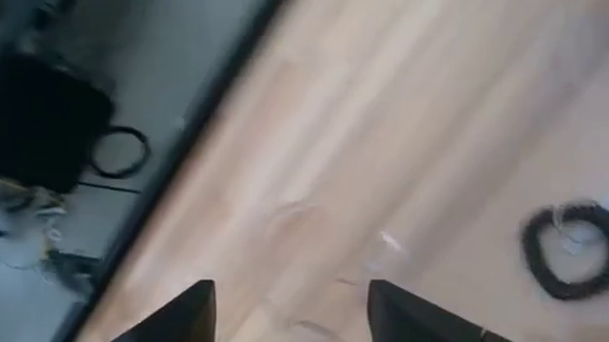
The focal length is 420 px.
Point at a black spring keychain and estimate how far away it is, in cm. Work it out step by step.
Pixel: (590, 213)
Edge pixels: (570, 205), (585, 298)
Span in the image = sqrt((585 - 570)^2 + (298 - 205)^2) = 94 px
True span ≈ 5.2 cm
Depth = focal length * true span / span in the image = 420 * 5.2 / 94 = 23.2 cm
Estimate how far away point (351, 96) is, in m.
0.342
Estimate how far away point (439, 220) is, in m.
0.277
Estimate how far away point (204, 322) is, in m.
0.087
